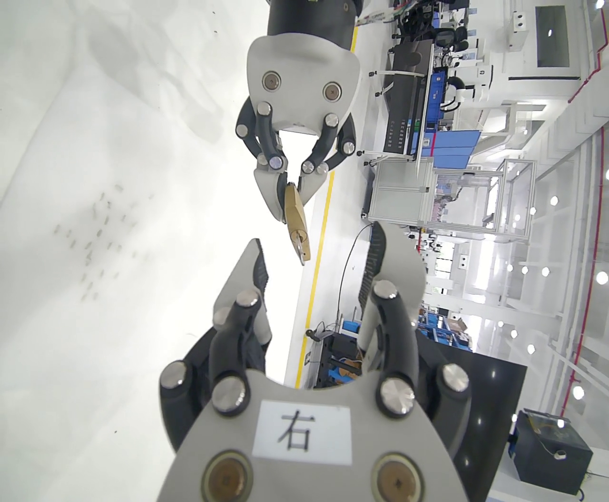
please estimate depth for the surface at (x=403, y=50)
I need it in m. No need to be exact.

about 3.3 m

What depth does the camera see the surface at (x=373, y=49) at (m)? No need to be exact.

about 2.9 m

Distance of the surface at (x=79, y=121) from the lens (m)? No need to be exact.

about 0.2 m

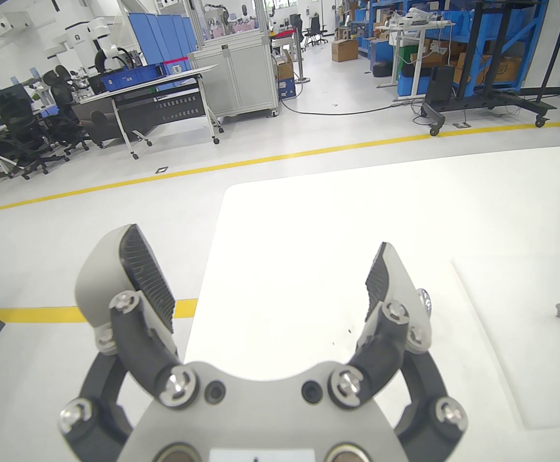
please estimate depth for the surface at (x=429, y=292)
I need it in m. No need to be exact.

about 0.3 m

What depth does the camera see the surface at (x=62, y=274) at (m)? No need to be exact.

about 1.5 m

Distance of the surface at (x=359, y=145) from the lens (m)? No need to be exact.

about 2.2 m

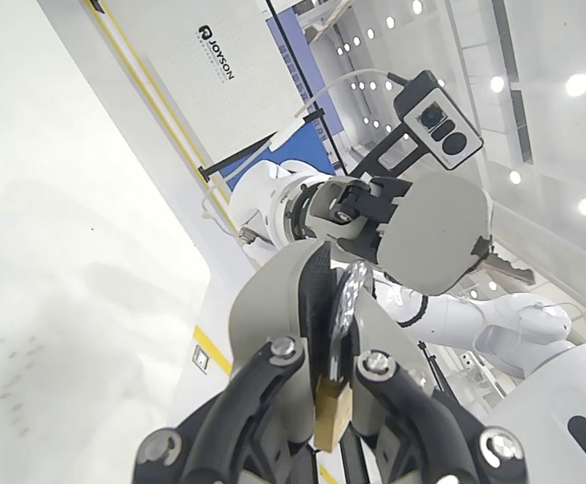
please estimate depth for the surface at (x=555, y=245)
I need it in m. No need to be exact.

about 8.3 m

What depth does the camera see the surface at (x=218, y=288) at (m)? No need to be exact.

about 2.5 m

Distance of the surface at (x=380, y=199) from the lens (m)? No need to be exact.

about 0.2 m

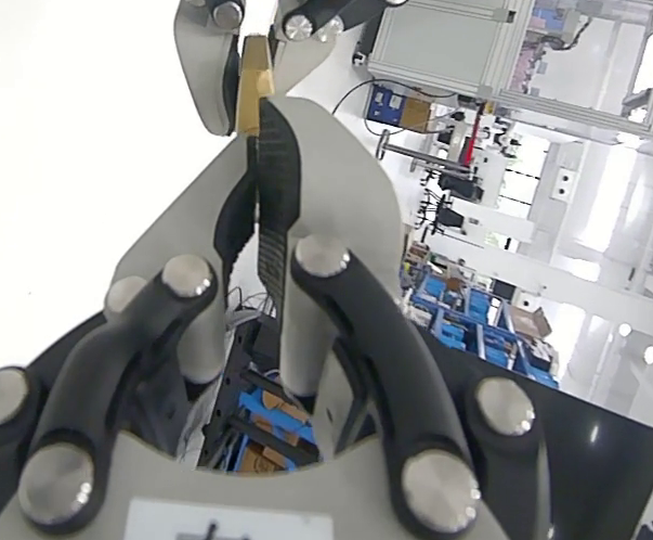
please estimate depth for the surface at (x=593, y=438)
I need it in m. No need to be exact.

about 2.4 m

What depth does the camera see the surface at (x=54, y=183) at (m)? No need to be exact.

about 0.3 m

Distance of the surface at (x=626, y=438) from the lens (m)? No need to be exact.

about 2.4 m

